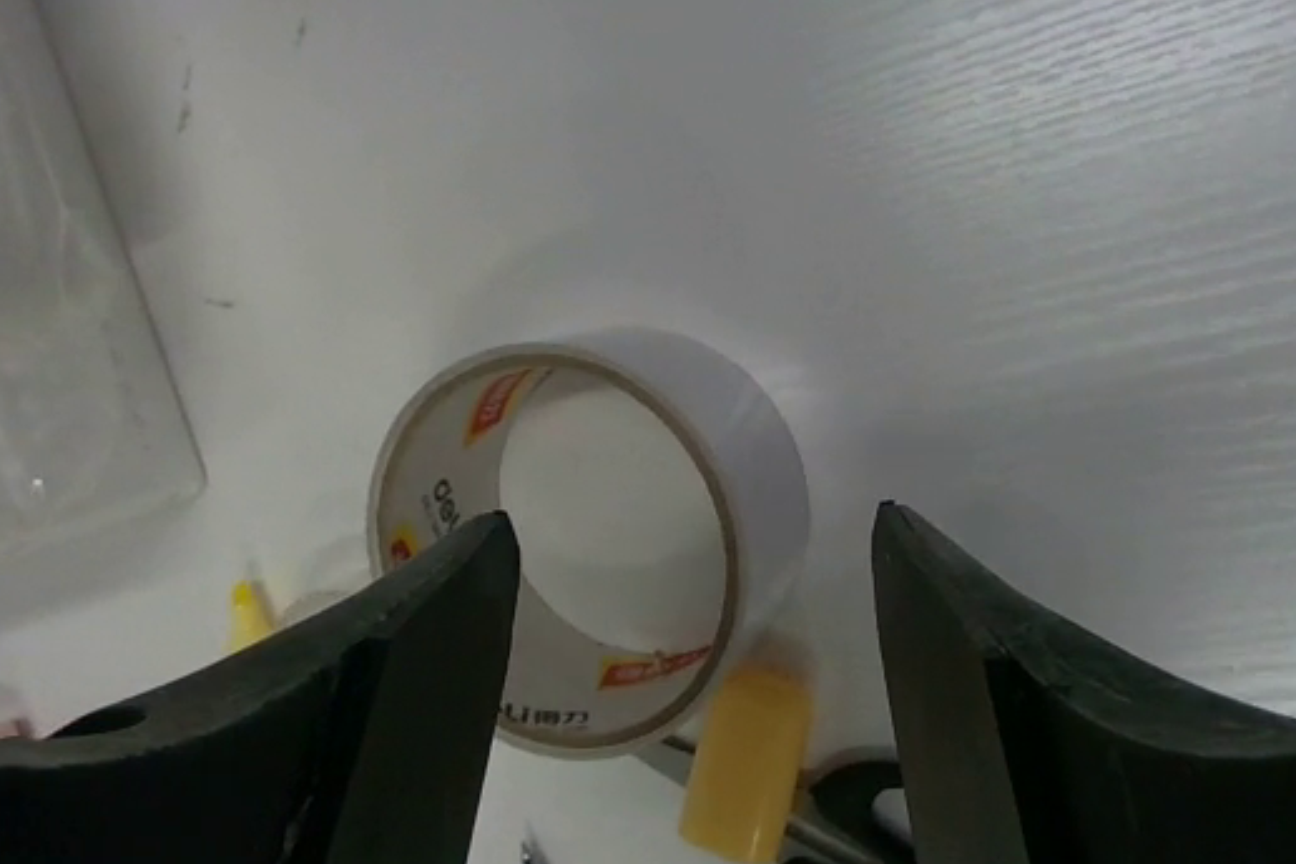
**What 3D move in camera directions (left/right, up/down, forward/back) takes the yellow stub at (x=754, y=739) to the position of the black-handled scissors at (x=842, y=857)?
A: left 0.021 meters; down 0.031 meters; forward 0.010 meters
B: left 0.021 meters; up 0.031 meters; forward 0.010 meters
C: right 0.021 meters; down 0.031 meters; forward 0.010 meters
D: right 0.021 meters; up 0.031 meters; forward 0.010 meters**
C

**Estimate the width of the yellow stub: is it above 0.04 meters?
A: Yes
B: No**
B

